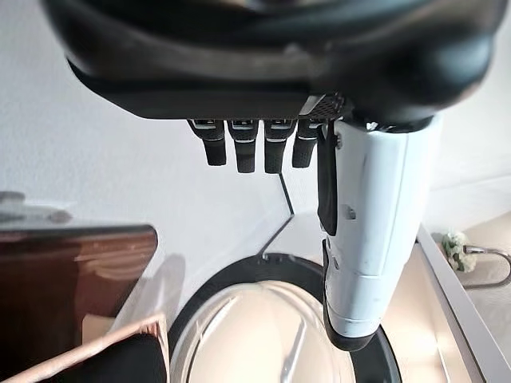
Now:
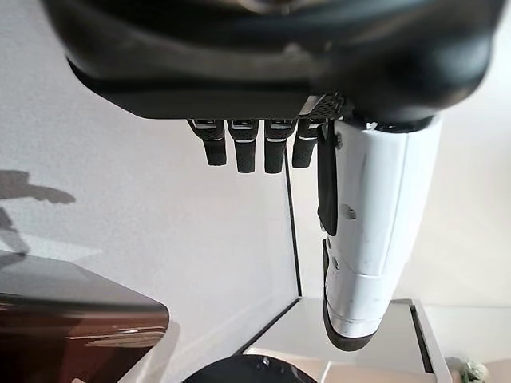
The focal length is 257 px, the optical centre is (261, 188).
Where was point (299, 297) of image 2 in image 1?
[291, 215]
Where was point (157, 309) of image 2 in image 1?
[145, 228]
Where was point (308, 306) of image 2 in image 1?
[302, 223]
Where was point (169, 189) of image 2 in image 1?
[132, 128]
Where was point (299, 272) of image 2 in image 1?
[289, 193]
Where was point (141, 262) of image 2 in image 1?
[126, 205]
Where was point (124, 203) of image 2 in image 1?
[85, 148]
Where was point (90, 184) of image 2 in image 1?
[39, 133]
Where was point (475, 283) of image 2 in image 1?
[452, 164]
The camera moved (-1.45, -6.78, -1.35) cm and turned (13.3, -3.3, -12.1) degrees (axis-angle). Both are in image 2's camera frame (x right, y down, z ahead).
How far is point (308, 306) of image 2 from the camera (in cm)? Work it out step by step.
Same point in image 1: (302, 223)
Lens distortion: small
Without the rotation = (302, 223) rotated by (-13.3, 3.3, 12.1) degrees = (305, 298)
Disparity in y = 298 - 306 = -8 px, too small to triangulate
Estimated depth ≈ 140.4 cm
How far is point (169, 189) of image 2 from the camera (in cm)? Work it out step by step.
Same point in image 1: (132, 128)
Lens distortion: small
Without the rotation = (132, 128) rotated by (-13.3, 3.3, 12.1) degrees = (163, 167)
Disparity in y = 167 - 189 = -22 px
Pixels from centre = 167 - 188 = -21 px
Depth = (focal length · move down - pixels from centre · move ahead) / disparity = (257 · (-6.78) - (-21) · (-1.35)) / (-22) = (-1742.46 - 28.35) / (-22) = -1770.81 / (-22) = 80.5 cm
